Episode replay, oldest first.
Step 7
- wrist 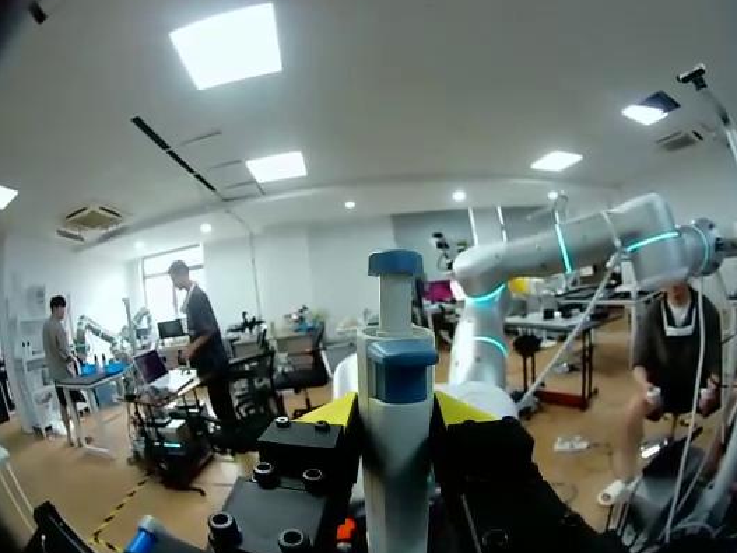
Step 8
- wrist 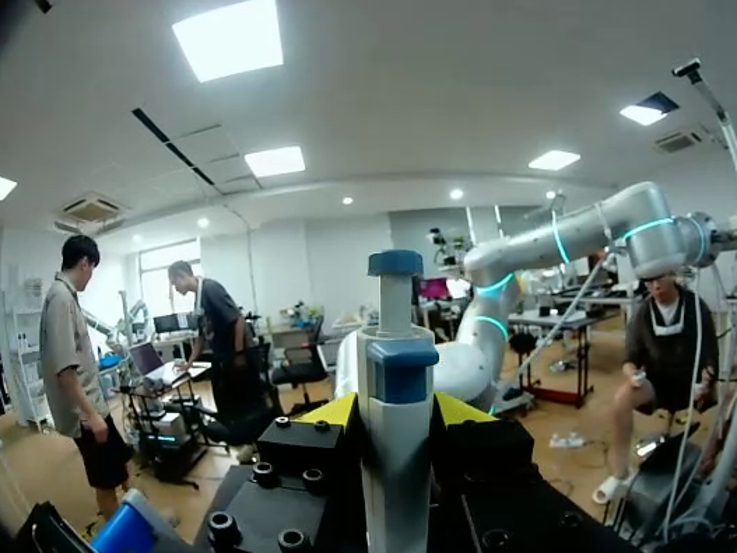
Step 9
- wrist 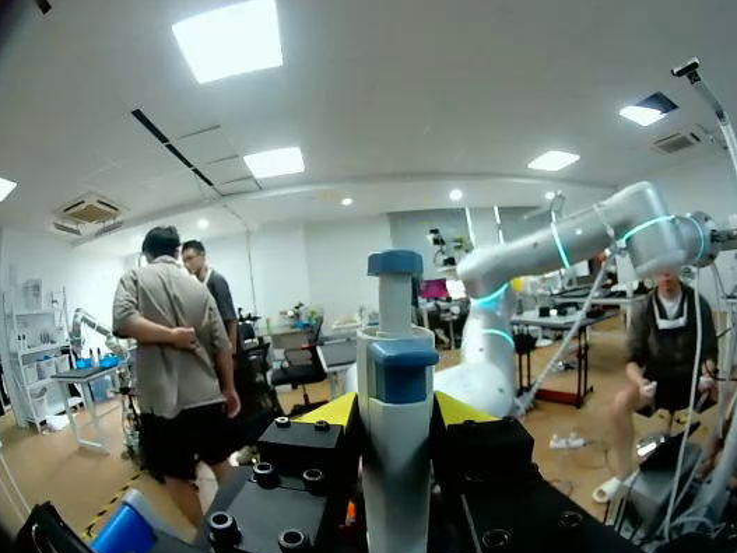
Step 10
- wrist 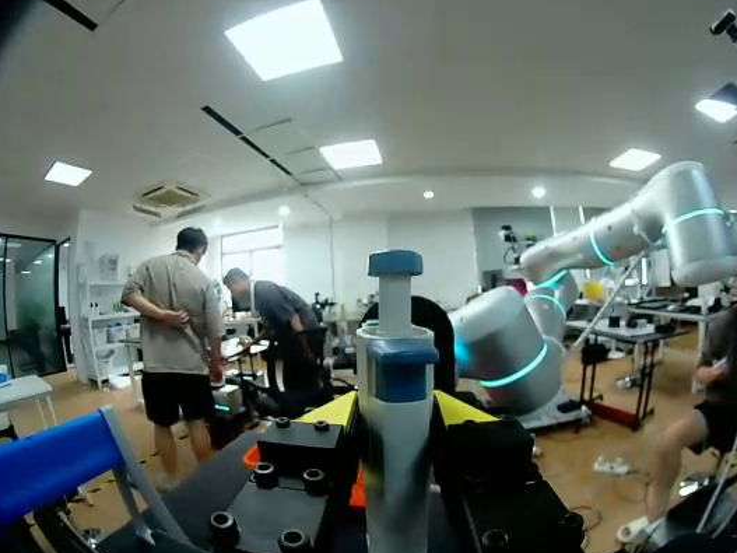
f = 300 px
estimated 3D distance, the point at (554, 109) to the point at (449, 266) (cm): 344
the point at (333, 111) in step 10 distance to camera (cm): 226
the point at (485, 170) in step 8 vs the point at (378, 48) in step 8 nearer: point at (378, 48) in step 8
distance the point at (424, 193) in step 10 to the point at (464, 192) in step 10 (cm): 65
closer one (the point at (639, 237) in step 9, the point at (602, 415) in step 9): point at (639, 237) in step 9
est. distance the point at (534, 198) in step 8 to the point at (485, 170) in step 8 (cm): 212
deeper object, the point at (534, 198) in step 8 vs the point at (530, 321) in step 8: point at (534, 198) in step 8
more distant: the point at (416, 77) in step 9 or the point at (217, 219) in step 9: point at (217, 219) in step 9
